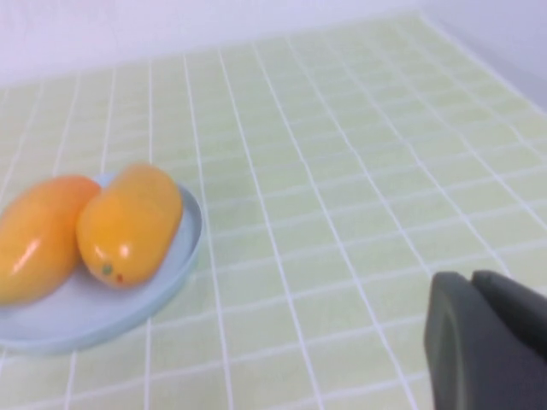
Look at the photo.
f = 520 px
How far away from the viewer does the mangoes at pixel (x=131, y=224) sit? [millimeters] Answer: 364 mm
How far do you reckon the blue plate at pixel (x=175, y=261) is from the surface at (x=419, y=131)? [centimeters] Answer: 27.8 cm
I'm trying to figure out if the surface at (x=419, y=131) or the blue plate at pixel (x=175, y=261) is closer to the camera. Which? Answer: the blue plate at pixel (x=175, y=261)
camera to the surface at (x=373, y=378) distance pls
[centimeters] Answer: 30.7 cm
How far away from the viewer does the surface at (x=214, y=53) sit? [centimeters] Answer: 75.8 cm
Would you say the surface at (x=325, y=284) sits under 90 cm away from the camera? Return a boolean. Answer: true
